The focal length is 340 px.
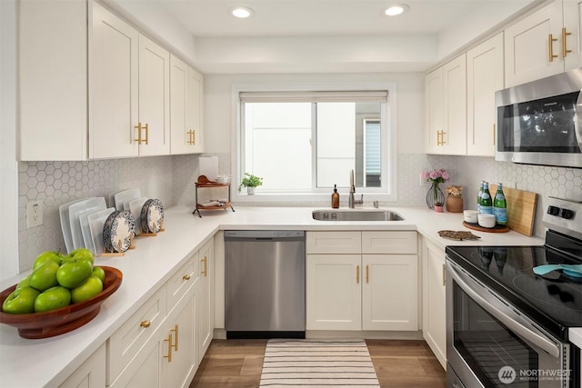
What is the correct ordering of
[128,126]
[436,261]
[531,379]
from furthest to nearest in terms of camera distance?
[436,261] → [128,126] → [531,379]

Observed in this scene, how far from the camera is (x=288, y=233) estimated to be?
2.56 metres

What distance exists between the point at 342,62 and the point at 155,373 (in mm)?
2545

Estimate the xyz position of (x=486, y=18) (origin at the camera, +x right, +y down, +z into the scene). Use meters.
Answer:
(1.21, -1.09, 2.14)

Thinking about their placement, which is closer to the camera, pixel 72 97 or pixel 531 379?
pixel 531 379

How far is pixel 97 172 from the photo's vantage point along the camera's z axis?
6.84 feet

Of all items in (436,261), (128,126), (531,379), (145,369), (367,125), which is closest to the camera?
(531,379)

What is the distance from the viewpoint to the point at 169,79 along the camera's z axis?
2430 mm

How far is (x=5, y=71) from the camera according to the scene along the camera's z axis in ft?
4.49

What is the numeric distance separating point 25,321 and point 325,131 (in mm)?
2907

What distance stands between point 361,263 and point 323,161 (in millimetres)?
1285

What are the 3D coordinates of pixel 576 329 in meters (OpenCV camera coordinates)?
(0.84, 0.40, 1.02)

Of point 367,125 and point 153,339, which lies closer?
point 153,339

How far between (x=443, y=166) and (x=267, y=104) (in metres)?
1.82

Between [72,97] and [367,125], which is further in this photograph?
[367,125]

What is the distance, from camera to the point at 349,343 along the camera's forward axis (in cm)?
259

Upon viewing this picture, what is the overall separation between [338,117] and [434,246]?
1.70 metres

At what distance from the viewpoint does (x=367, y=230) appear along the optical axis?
255cm

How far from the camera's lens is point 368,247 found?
256 centimetres

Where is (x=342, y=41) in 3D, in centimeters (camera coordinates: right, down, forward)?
(43, -127, 286)

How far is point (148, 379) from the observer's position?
1418 mm

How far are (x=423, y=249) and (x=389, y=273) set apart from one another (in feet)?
0.98

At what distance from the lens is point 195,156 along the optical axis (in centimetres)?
336
